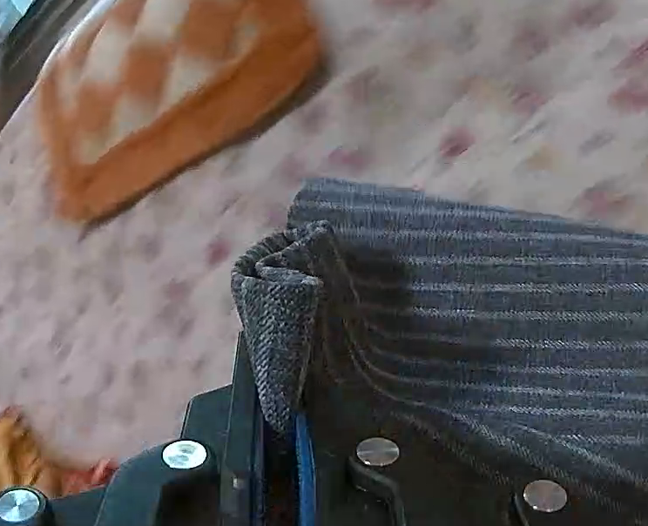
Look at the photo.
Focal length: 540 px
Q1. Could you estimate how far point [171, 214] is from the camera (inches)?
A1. 22.6

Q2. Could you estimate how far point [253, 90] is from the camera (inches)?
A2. 19.1

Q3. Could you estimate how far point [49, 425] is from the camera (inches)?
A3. 27.8

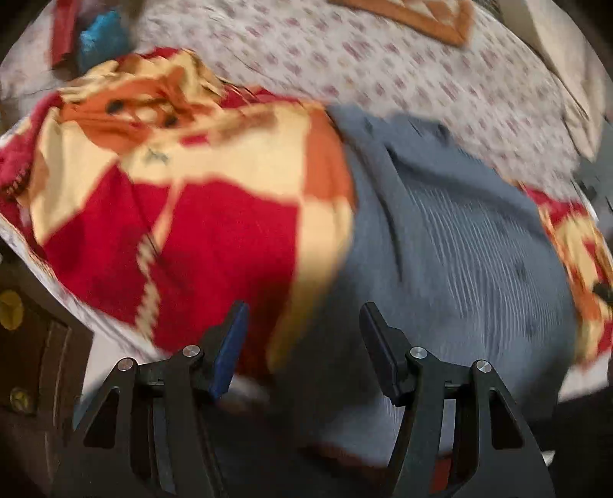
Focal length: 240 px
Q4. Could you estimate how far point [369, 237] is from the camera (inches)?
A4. 7.5

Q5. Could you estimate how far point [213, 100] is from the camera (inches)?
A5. 15.1

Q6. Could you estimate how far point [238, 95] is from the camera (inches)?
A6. 16.6

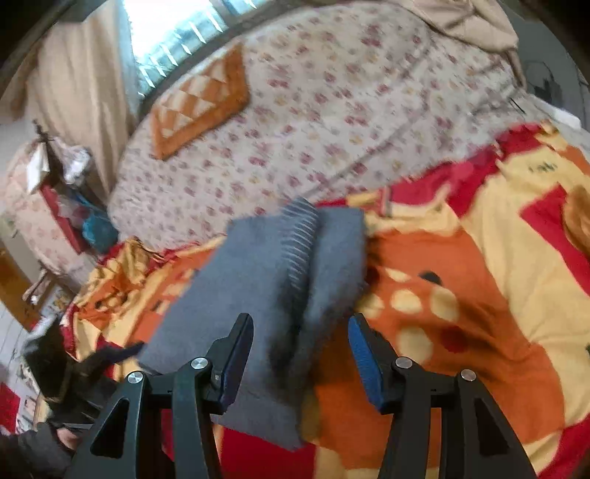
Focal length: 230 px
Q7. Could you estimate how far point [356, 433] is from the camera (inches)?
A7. 5.5

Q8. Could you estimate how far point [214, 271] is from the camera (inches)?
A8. 11.4

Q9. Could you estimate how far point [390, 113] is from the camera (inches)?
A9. 15.2

